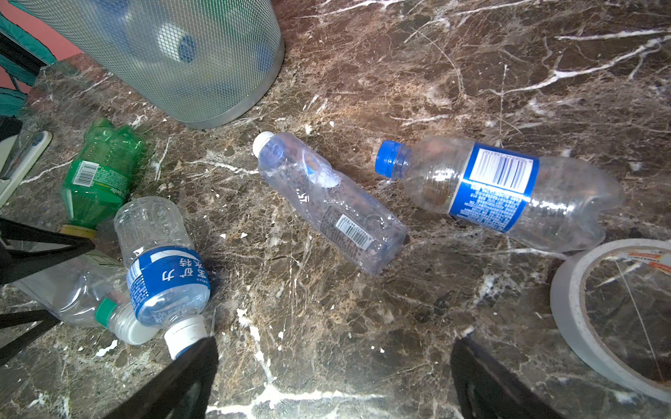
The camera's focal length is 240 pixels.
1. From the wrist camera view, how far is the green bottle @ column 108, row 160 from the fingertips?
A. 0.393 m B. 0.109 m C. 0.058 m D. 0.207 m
A
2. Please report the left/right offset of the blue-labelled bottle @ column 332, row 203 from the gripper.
Right: 0.002 m
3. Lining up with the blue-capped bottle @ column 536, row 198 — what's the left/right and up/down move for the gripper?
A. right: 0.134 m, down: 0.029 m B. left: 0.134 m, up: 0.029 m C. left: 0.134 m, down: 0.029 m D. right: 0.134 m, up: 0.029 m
D
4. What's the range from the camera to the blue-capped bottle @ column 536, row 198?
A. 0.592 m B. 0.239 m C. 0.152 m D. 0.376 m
C
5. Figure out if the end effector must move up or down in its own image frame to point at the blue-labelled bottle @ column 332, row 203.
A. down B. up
B
